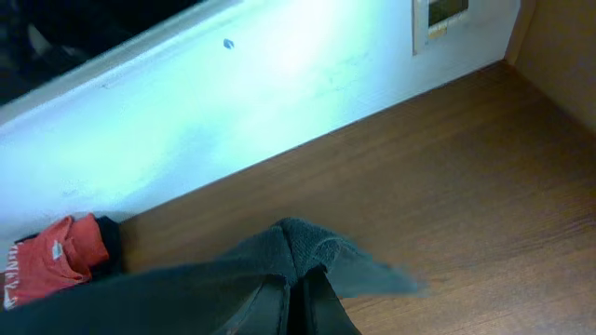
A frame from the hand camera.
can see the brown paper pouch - No
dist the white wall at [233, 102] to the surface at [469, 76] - 579 mm
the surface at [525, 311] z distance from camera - 473 mm
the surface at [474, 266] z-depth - 526 mm
